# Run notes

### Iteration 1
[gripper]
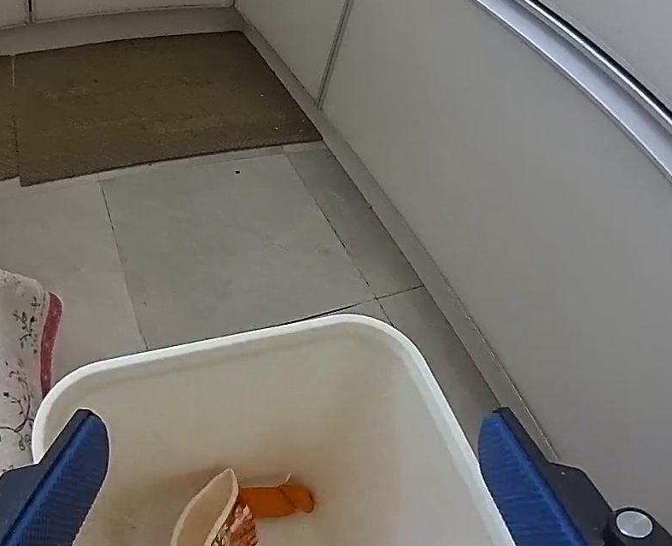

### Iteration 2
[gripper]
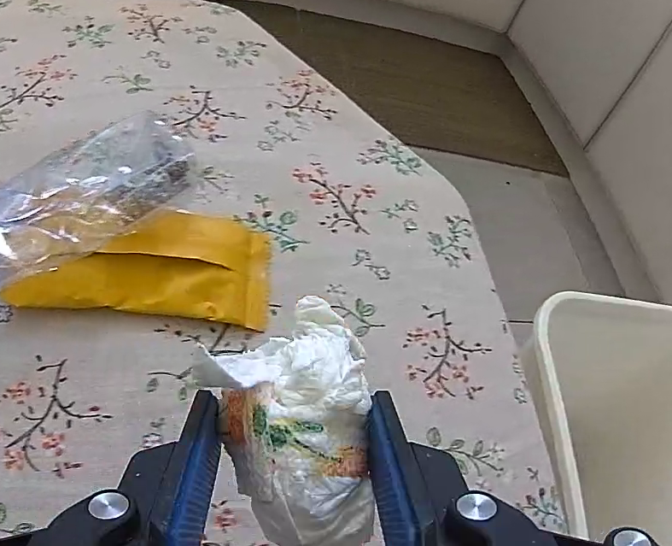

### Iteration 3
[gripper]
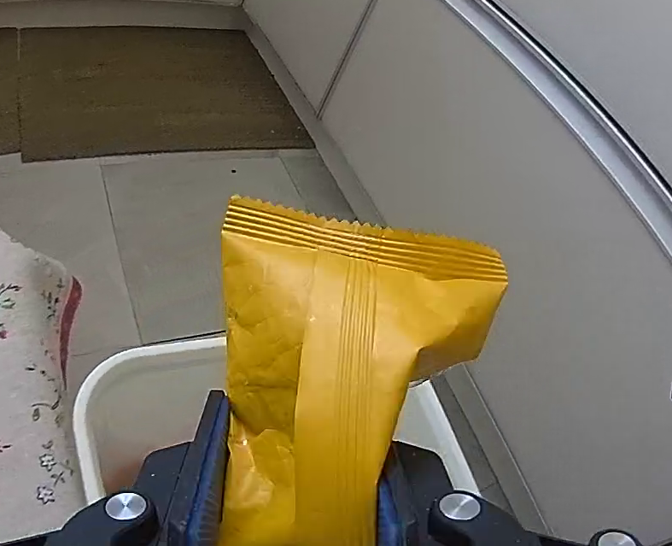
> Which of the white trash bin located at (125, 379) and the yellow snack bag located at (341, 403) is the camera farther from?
the white trash bin
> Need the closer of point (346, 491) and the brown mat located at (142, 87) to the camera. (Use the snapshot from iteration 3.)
point (346, 491)
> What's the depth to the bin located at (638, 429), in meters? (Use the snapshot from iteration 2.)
about 0.429 metres
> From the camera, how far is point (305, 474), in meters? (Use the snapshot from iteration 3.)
about 0.089 metres
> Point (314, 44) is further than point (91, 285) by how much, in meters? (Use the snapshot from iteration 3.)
about 0.204 metres
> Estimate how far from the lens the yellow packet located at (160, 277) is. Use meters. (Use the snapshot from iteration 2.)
about 0.240 metres
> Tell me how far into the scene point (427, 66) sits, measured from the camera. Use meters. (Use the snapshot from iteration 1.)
about 0.551 metres
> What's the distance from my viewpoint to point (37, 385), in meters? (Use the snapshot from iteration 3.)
about 0.247 metres
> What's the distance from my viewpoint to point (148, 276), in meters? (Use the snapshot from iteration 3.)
about 0.621 metres
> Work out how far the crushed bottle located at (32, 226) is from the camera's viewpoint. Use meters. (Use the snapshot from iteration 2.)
about 0.215 metres
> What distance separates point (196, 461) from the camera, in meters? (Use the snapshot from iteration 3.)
about 0.088 metres
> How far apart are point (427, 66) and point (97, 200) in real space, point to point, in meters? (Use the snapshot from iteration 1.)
about 0.461 metres
